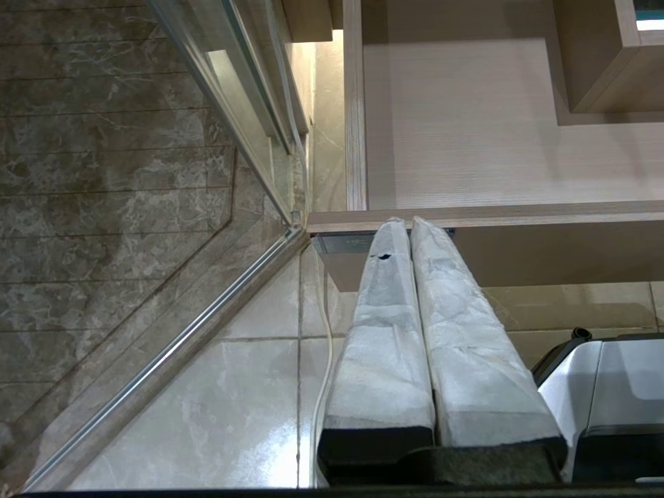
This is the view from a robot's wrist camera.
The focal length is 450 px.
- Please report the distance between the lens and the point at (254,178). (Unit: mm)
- Approximately 816 millimetres.
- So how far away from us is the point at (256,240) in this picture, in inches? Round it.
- That's 30 inches.
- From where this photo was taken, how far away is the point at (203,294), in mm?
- I'd say 751 millimetres.
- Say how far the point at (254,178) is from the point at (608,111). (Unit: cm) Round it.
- Around 56 centimetres, point to point.
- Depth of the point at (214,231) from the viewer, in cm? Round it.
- Close to 79 centimetres.
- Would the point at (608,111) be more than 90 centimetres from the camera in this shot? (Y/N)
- N
